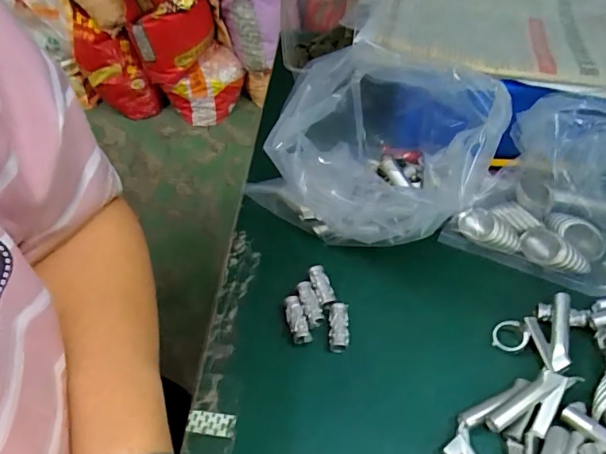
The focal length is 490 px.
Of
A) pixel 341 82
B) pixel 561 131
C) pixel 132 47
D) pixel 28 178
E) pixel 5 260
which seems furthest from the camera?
pixel 132 47

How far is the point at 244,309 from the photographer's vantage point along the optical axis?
35.1 cm

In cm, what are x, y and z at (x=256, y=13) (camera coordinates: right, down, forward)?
(-18.1, -82.5, 186.6)

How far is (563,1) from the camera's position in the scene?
0.420 metres

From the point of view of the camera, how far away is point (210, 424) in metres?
0.295

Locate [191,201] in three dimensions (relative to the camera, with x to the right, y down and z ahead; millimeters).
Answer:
(-346, -78, 1519)

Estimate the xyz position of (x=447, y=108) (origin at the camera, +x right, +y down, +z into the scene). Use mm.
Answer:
(115, -95, 388)

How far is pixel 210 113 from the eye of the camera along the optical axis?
6.107ft

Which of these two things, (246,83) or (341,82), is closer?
(341,82)

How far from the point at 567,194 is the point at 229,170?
1.382 metres

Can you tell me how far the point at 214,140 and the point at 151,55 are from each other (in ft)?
1.398

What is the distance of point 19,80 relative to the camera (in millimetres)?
221

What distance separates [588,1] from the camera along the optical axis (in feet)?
1.423

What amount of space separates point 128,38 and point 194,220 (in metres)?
0.899

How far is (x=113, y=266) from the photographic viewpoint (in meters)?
0.272

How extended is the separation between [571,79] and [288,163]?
0.724 ft

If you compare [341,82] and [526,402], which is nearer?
[526,402]

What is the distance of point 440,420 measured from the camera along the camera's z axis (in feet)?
0.972

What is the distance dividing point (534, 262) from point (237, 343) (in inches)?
8.78

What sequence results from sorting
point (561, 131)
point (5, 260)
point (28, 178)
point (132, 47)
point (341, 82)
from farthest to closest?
point (132, 47)
point (341, 82)
point (561, 131)
point (28, 178)
point (5, 260)

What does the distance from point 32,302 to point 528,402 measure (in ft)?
0.874

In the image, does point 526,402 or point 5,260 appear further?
point 526,402

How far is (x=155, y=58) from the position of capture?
1846mm
